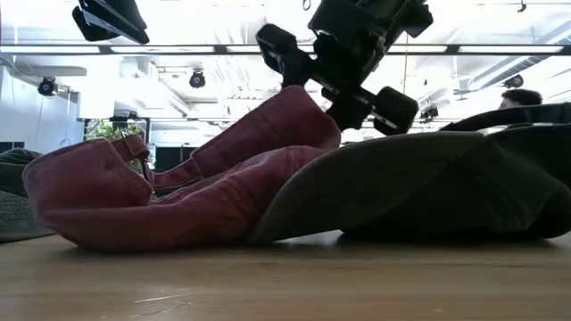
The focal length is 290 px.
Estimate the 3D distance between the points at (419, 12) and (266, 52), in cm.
17.2
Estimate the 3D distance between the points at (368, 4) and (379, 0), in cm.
1.1
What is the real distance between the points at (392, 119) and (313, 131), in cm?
7.7
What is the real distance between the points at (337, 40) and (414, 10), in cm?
12.3
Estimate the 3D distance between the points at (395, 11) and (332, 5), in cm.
9.8
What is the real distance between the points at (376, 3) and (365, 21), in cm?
8.9
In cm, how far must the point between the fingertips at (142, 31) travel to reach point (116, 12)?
3.0
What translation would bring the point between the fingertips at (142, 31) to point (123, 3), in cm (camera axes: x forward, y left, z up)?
-2.0, 1.0, 2.2
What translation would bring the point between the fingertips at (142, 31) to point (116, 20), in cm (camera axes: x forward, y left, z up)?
0.6, 3.3, 1.6
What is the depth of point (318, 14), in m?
0.246
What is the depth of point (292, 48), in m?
0.308
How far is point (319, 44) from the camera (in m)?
0.292
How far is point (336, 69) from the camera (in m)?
0.310
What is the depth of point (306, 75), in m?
0.318
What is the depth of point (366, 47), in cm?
25.0
